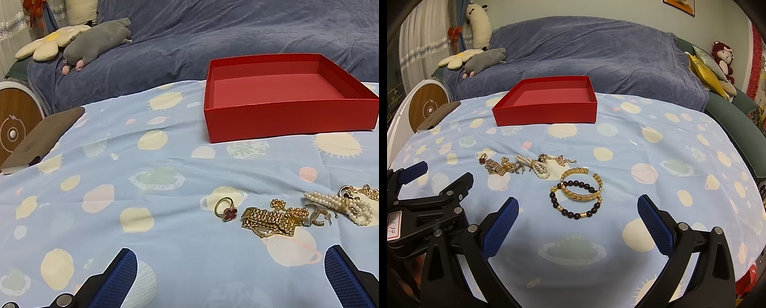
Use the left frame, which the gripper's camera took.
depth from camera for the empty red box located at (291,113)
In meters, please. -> It's 0.262 m away.
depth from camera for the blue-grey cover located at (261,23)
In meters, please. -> It's 1.001 m away.
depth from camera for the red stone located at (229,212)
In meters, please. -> It's 0.202 m away.
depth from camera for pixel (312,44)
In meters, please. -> It's 0.739 m away.
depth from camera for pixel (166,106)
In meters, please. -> It's 0.420 m away.
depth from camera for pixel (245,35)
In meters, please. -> It's 0.852 m away.
